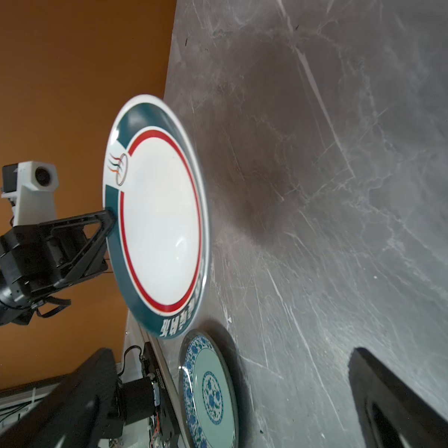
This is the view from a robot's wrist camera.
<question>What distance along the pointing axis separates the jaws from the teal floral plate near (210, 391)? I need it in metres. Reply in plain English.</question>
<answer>Projected onto the approach axis, the distance from the fingertips to the teal floral plate near (210, 391) comes to 0.134 m.</answer>
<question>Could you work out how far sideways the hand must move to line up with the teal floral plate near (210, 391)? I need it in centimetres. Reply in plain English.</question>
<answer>Taken left-right from the claw, the teal floral plate near (210, 391) is located 2.9 cm left.</answer>
